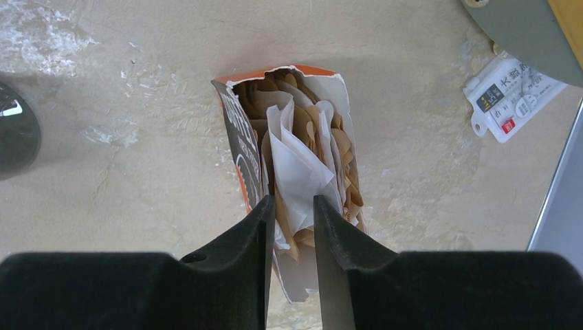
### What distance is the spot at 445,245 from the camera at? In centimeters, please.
36.4 cm, roughly.

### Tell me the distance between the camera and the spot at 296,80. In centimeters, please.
Depth: 18.3 cm.

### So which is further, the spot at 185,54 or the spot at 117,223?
It would be the spot at 117,223.

